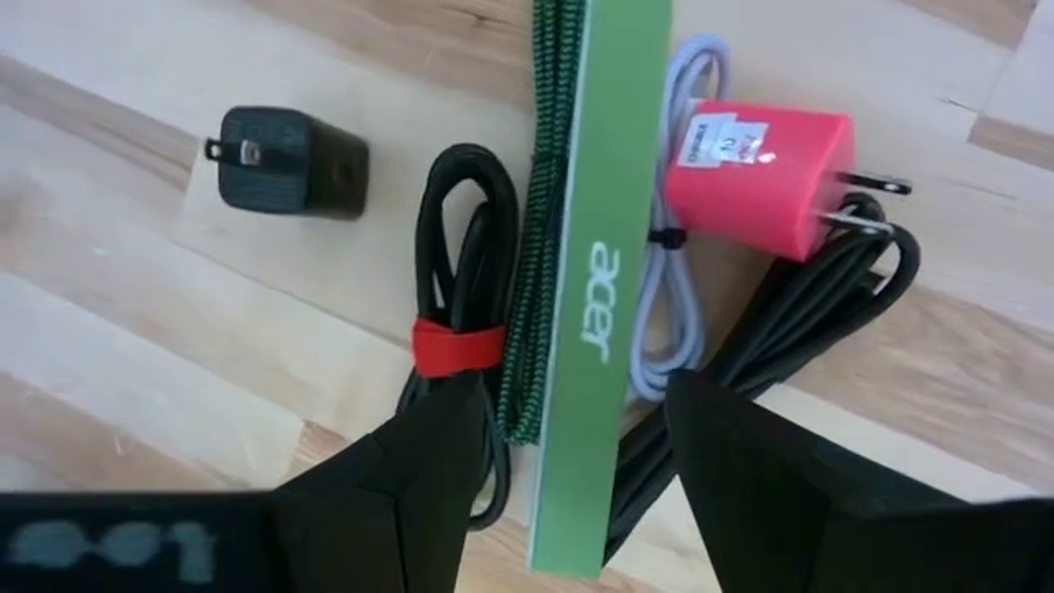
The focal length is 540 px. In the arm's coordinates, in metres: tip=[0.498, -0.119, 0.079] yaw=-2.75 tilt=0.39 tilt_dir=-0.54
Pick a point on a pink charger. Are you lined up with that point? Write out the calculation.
Pink charger: at (760, 180)
Where the gripper would land: (580, 395)
Error right in the picture ≈ 0.040 m
Error up in the picture ≈ 0.050 m
Picture right, in the arm's axes = (cos(yaw), sin(yaw)) = (cos(-2.75), sin(-2.75)) = (-0.924, -0.382)
Picture up, in the arm's axes = (-sin(yaw), cos(yaw)) = (0.382, -0.924)
Move = error right × picture right + error up × picture up = 0.040 × (-0.924, -0.382) + 0.050 × (0.382, -0.924) = (-0.018, -0.061) m
Target = tip + move = (0.498, -0.119) + (-0.018, -0.061) = (0.480, -0.180) m
Distance to move = √((-0.018)² + (-0.061)²) = 0.064 m
Lined up (within 0.02 m)? 0.064 ≥ 0.02, so no
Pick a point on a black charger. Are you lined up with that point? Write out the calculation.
Black charger: at (293, 162)
Where the gripper would land: (580, 395)
Error right in the picture ≈ -0.093 m
Error up in the picture ≈ 0.060 m
Picture right, in the arm's axes = (cos(yaw), sin(yaw)) = (cos(-2.75), sin(-2.75)) = (-0.924, -0.382)
Picture up, in the arm's axes = (-sin(yaw), cos(yaw)) = (0.382, -0.924)
Move = error right × picture right + error up × picture up = -0.093 × (-0.924, -0.382) + 0.060 × (0.382, -0.924) = (0.109, -0.020) m
Target = tip + move = (0.498, -0.119) + (0.109, -0.020) = (0.607, -0.139) m
Distance to move = √(0.109² + (-0.020)²) = 0.111 m
Lined up (within 0.02 m)? 0.111 ≥ 0.02, so no
